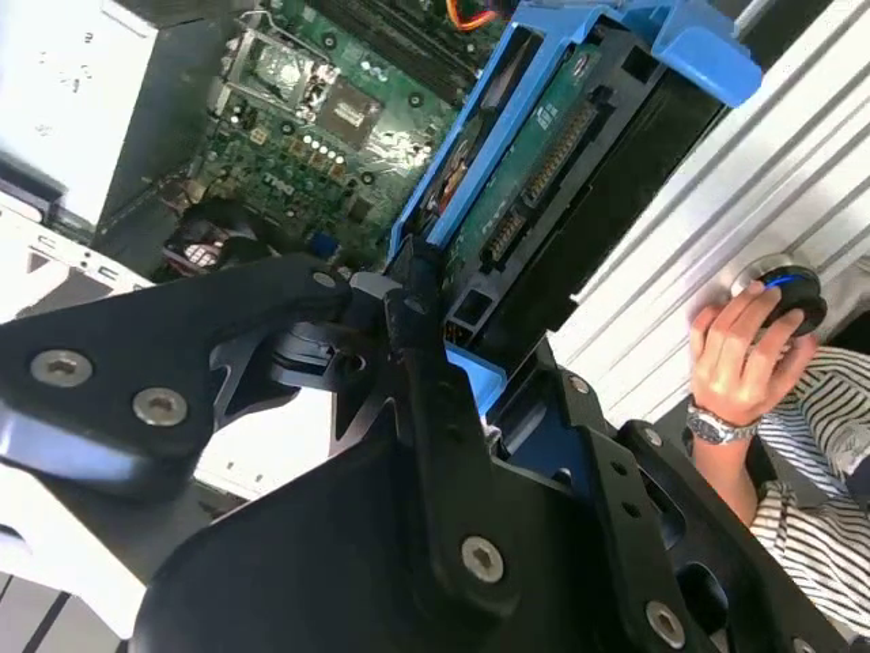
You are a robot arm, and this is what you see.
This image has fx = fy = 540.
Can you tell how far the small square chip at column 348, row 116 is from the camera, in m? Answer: 0.428 metres
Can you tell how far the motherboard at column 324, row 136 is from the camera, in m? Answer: 0.439 metres
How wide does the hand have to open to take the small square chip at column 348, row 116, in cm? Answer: 4.1 centimetres
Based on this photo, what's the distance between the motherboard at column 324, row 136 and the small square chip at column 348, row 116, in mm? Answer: 27 millimetres
